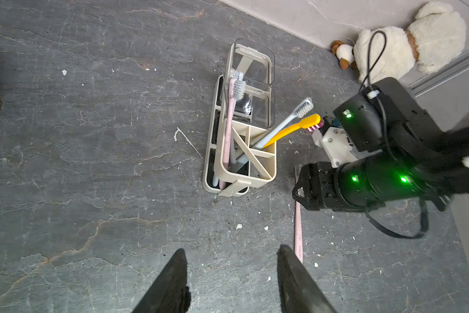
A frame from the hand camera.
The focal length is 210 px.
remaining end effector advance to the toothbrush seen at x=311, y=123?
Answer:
Estimated 169mm.
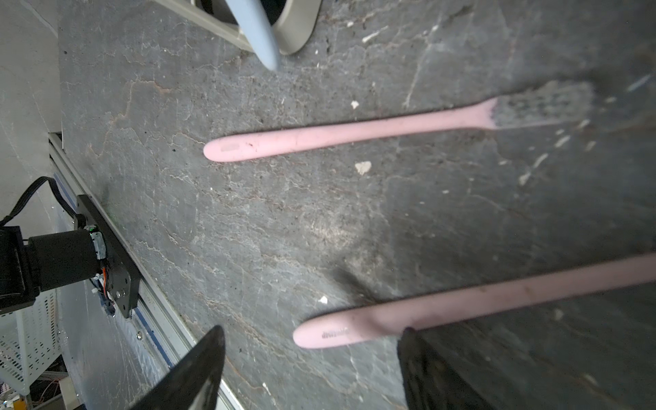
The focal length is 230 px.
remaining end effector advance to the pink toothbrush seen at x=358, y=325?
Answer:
Estimated 16mm.
